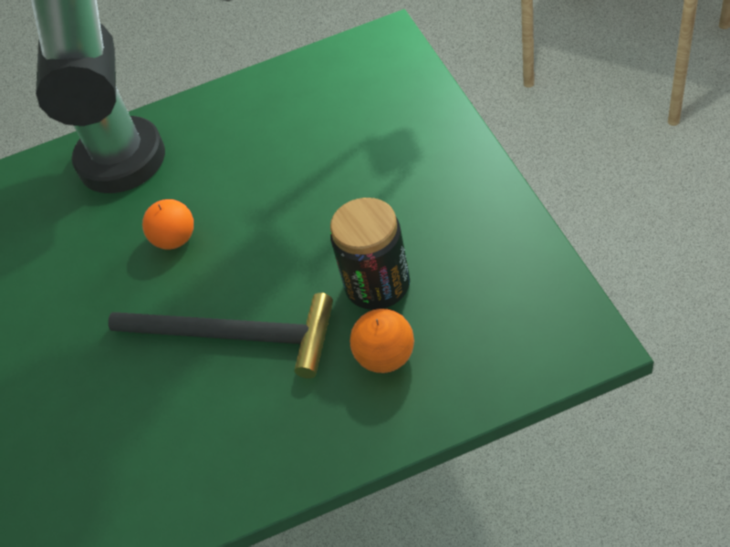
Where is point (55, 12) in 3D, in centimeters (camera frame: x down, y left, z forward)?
(-32.7, 38.7, 119.9)

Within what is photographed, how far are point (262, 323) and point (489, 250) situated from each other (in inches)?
12.20

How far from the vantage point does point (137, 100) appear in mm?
2673

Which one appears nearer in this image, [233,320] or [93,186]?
[233,320]

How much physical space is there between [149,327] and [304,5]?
1.809m

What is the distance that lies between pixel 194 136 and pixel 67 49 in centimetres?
27.2

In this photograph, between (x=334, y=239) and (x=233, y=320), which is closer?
(x=334, y=239)

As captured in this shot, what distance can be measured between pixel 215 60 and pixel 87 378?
1677 millimetres

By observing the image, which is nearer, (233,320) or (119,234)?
(233,320)

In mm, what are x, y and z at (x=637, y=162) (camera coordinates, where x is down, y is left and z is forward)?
(-262, -643, 2263)

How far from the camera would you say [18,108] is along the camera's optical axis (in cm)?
273.3

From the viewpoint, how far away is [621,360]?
3.690 ft

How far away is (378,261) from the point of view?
1.139 metres

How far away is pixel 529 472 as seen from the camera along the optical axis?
1.835 meters

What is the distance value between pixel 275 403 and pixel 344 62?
0.616 m

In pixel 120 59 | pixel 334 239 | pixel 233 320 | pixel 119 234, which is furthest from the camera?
pixel 120 59

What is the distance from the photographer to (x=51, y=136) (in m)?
2.637

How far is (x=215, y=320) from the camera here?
121.9cm

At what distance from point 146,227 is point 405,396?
433mm

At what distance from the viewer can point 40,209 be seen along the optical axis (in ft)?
4.673

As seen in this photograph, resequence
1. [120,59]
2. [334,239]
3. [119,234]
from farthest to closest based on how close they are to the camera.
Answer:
[120,59] → [119,234] → [334,239]

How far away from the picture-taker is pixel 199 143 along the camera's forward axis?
1.459 metres

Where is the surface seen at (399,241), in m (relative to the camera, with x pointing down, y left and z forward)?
(-0.039, -0.041, 1.150)
